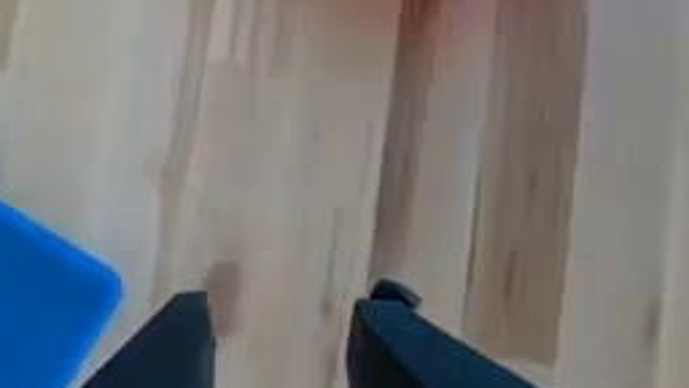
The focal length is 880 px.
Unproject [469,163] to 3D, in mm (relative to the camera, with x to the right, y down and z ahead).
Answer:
(55, -14, 416)

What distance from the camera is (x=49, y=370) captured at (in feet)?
1.239

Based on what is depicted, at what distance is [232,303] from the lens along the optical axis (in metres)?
0.395

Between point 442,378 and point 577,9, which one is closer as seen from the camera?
point 442,378

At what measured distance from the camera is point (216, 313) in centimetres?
39.3

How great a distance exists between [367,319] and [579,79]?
1.151ft

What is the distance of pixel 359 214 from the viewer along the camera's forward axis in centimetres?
40.7

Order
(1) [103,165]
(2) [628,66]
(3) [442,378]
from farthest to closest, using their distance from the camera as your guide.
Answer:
(2) [628,66] → (1) [103,165] → (3) [442,378]

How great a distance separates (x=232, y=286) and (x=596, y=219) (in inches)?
6.62

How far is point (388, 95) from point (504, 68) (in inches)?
2.19

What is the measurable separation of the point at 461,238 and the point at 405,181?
36mm

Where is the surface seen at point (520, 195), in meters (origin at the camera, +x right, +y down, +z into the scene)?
(0.078, 0.000, 0.417)

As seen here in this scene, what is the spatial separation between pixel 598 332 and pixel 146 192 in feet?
0.700

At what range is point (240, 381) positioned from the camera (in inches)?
15.40

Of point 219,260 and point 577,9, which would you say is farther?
point 577,9

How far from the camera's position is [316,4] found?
0.416 m

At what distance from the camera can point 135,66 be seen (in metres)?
0.401

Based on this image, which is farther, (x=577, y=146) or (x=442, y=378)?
(x=577, y=146)

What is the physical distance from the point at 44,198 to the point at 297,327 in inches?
5.14

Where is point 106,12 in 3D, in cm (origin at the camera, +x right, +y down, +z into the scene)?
(-11.4, -8.7, 40.3)

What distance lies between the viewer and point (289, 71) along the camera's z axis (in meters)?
0.410

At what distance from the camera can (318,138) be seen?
0.408m

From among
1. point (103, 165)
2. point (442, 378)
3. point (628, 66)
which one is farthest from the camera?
point (628, 66)
